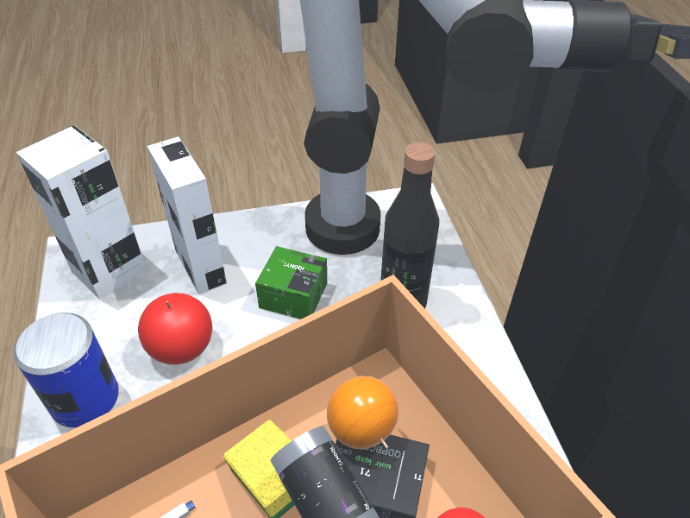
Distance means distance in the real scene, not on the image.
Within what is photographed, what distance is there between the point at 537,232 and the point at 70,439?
2.670 ft

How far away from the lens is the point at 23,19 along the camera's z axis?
125.77 inches

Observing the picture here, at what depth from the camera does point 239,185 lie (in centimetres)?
231.2

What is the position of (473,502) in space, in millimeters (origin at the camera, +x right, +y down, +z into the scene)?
(125, 238, 613)

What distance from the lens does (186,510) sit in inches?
23.55

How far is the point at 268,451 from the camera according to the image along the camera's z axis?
0.606 metres

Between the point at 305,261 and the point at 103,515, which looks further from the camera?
the point at 305,261

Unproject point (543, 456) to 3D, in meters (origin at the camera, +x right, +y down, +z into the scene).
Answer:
(0.168, 0.166, 0.529)

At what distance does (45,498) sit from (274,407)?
23.3 centimetres

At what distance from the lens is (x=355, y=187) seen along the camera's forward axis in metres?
0.789

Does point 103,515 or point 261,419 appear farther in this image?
point 261,419

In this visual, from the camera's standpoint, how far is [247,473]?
23.28 inches

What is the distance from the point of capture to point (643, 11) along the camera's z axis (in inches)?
129.56

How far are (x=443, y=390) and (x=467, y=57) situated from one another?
0.329 meters

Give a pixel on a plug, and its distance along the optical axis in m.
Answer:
(180, 510), 0.598 m

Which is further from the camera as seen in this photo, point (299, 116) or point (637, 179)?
point (299, 116)

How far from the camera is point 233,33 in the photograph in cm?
310.7

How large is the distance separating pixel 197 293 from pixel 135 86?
2.249 m

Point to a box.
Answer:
(84,208)
